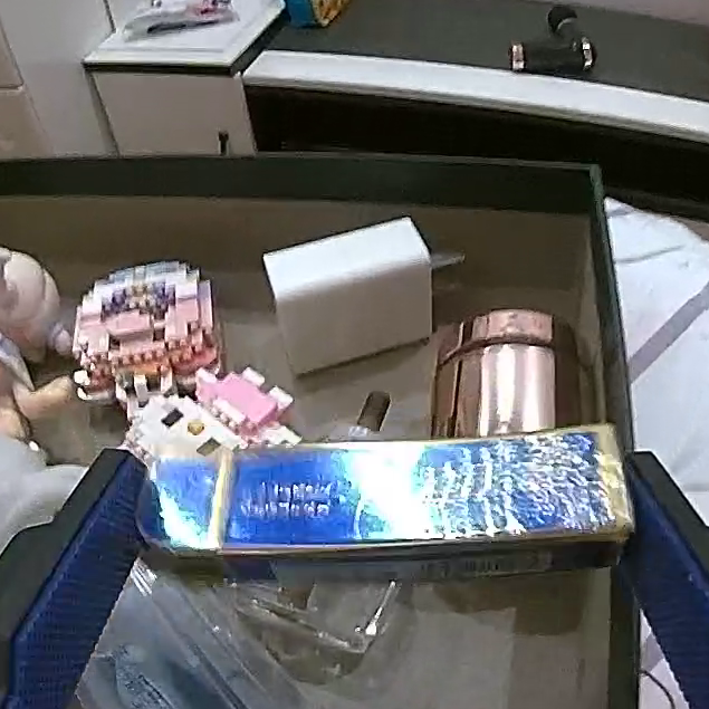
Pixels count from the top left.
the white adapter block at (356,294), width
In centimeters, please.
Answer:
4.9cm
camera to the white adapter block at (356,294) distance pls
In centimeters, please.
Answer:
21.2cm
